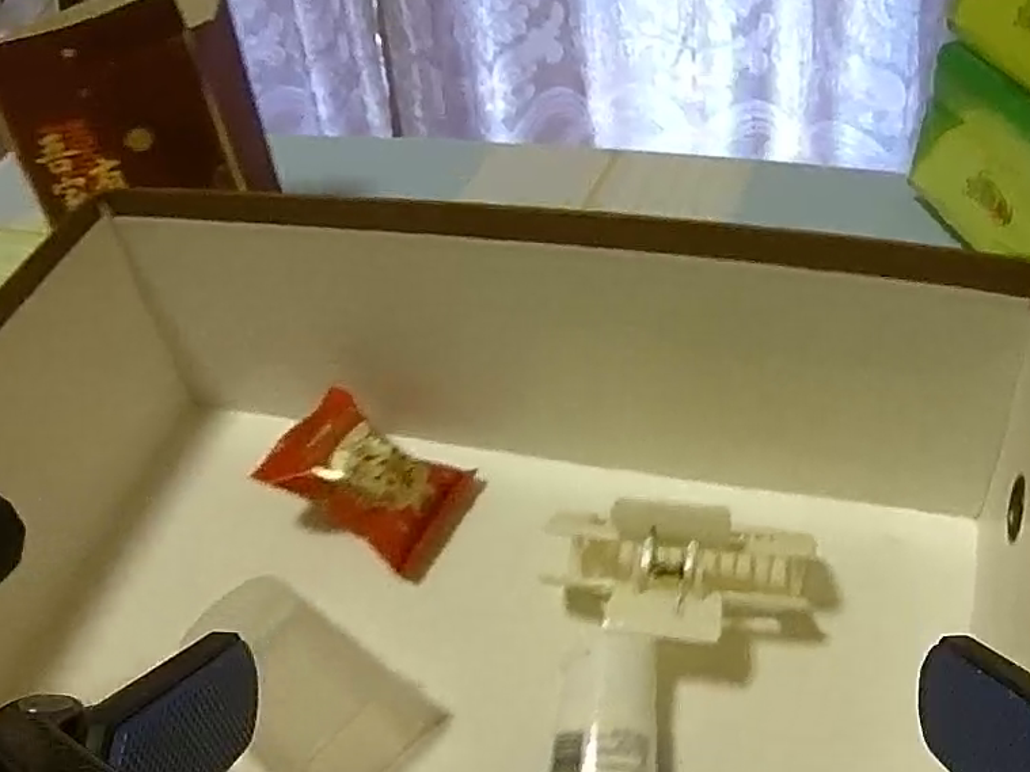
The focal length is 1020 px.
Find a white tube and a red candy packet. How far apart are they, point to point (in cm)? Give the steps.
White tube: at (607, 765), depth ≈ 27.4 cm
Red candy packet: at (369, 480), depth ≈ 35.5 cm
Gap across the image ≈ 11.1 cm
Depth gap = 35.5 - 27.4 = 8.1 cm
Distance = √(gap across the image² + depth gap²) = √(11.1² + 8.1²) = 13.7 cm
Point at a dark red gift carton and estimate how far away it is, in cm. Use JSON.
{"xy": [132, 114], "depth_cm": 39.4}
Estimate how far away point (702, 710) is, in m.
0.31
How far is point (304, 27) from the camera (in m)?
1.44
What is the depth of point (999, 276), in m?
0.28
